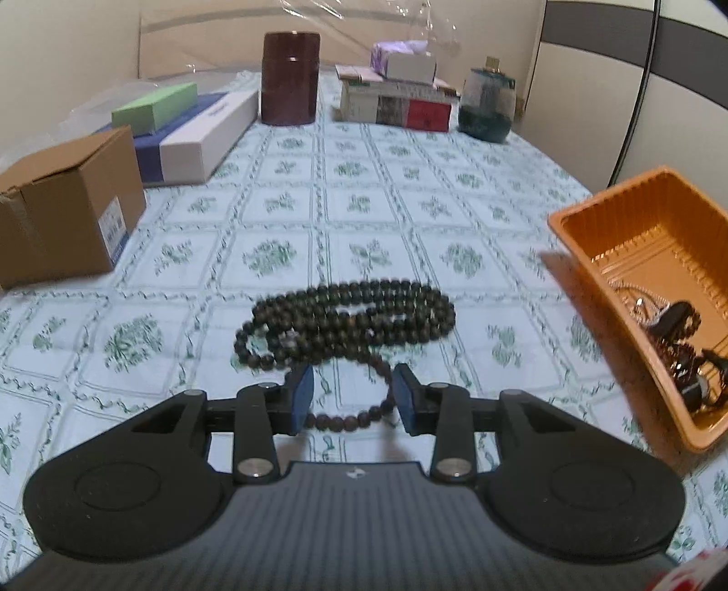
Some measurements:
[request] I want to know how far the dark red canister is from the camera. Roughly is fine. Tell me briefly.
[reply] 52 cm or so.
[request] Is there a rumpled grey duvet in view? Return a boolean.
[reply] false
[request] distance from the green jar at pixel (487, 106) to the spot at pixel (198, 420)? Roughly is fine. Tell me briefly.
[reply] Approximately 74 cm.
